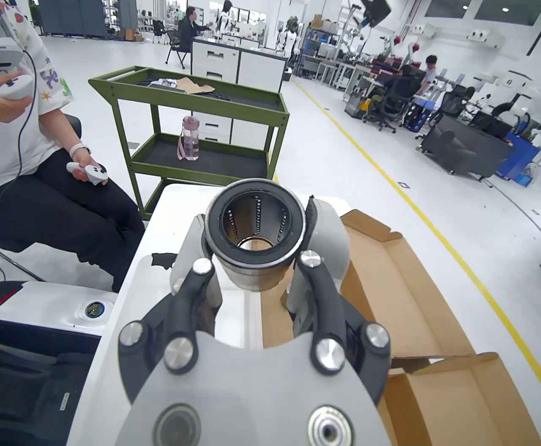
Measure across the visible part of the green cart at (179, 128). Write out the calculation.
Actual size: about 73.1 cm
Edges: (121, 148), (281, 96)
Apparent size = sqrt((281 - 121)^2 + (148 - 96)^2) = 168 px
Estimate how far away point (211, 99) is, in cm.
68.1
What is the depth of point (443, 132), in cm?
257.7
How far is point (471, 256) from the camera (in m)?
1.477
